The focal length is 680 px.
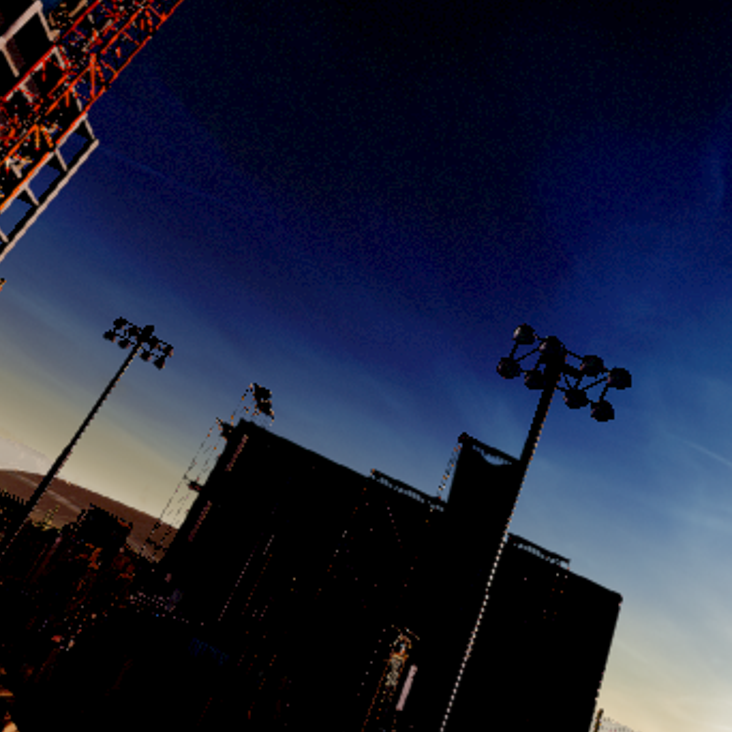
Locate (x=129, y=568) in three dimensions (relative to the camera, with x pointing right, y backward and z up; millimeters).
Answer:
(-12207, -39115, -10428)

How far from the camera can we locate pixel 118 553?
125 ft

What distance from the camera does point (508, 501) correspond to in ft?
48.6

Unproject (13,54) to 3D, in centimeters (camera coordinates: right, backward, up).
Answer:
(-2735, -5421, 2475)

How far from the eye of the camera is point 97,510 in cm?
3679

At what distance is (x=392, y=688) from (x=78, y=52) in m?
39.2

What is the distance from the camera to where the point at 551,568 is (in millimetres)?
39891

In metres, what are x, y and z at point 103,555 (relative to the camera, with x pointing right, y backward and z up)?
(-12.65, -36.51, -9.08)

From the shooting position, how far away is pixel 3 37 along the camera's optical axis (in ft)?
153

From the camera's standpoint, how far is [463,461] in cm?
3932

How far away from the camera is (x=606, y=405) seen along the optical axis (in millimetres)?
15252

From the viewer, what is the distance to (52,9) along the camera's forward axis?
173 ft

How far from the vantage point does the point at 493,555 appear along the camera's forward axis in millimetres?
14460
